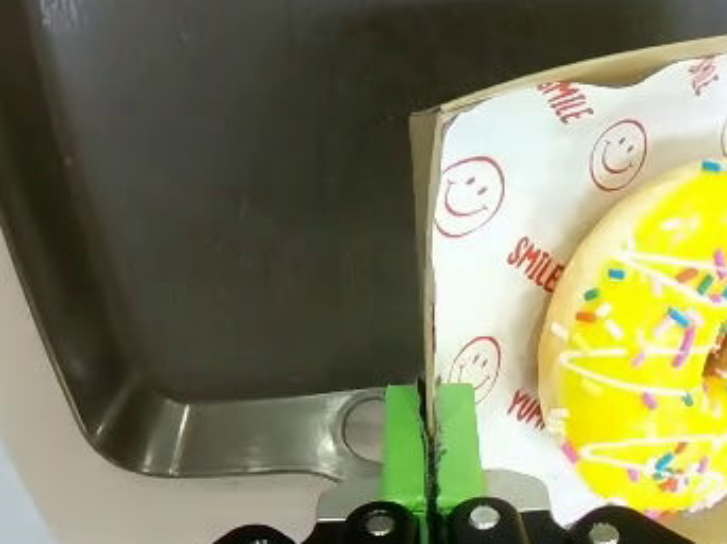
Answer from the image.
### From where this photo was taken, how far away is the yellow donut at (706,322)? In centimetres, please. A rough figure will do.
15

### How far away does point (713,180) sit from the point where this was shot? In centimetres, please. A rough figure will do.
15

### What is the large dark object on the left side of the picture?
It is an empty dark metal tray or pan.

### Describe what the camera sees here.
A gripper with green fingertips is holding the edge of a cardboard container lined with printed paper. A donut with yellow icing, white drizzle and colorful sprinkles sits in the container. To the left is an empty dark tray on a pale surface.

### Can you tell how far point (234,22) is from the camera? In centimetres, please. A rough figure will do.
24

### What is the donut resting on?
White paper with red print

